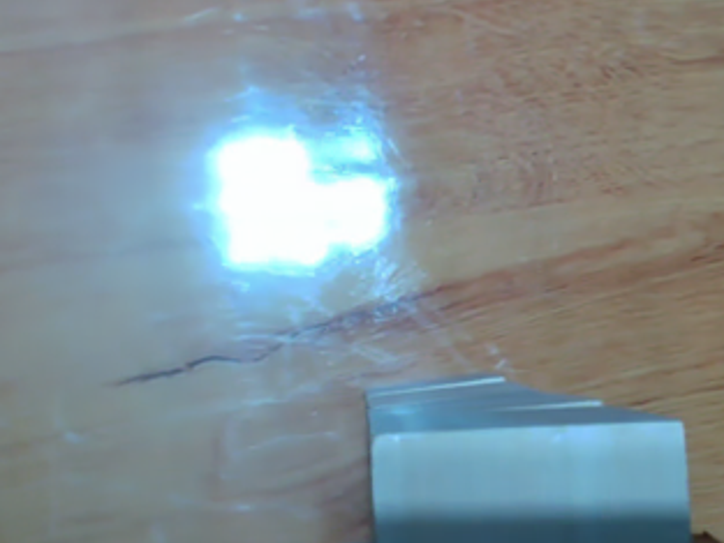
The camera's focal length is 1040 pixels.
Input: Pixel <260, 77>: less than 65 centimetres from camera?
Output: Yep.
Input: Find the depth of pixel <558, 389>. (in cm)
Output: 49.1 centimetres from the camera.
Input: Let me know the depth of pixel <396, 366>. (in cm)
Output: Roughly 48.9 centimetres.
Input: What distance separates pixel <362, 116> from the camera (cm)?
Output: Approximately 49.6 centimetres.
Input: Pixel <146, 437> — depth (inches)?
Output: Around 19.0 inches.
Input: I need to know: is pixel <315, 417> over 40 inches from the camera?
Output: Nope.
